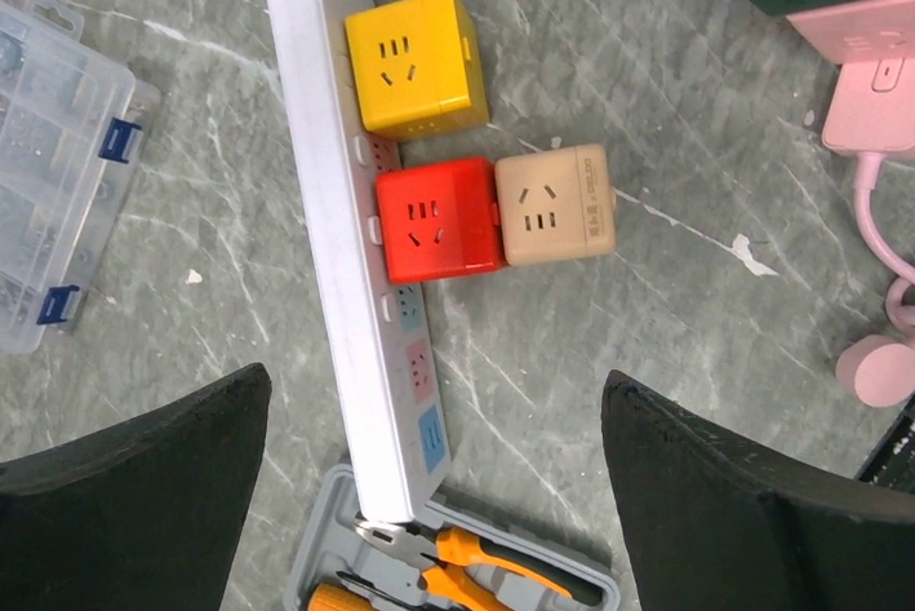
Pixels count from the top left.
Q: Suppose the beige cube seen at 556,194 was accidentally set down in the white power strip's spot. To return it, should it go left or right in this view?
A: Right
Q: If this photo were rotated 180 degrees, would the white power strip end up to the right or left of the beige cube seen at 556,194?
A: Right
